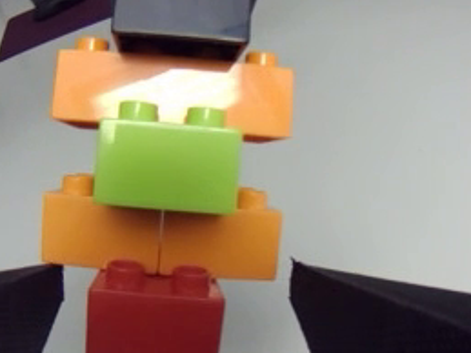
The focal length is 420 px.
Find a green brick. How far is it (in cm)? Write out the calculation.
Pixel: (168, 162)
Edge pixels: (96, 151), (239, 164)
Apparent span = √((239 - 96)² + (164 - 151)²) = 144 px
Physical span ≈ 3.1 cm
Depth = focal length · physical span / apparent span = 420 · 3.1 / 144 = 9.0 cm
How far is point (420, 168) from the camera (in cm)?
30.7
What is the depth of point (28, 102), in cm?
53.6
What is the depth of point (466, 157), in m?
0.30
